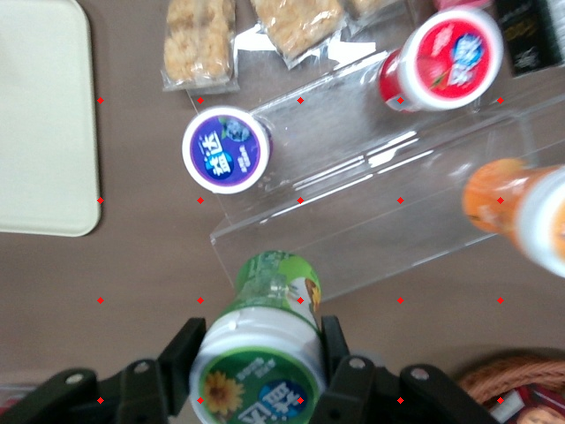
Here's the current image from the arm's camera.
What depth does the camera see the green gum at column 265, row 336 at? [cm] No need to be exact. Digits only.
12

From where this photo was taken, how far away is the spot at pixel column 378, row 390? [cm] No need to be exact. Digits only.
10

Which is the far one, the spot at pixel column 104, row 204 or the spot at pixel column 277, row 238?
spot at pixel column 104, row 204

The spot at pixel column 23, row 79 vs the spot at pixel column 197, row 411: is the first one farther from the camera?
yes

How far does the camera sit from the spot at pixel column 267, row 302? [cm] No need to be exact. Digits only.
14

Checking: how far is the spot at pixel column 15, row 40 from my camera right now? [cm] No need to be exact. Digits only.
37

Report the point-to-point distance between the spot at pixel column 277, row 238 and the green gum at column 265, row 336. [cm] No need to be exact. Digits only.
13

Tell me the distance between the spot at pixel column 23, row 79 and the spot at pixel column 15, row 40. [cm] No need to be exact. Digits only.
4

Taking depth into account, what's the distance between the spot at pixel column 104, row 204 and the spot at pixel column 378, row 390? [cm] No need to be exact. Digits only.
40

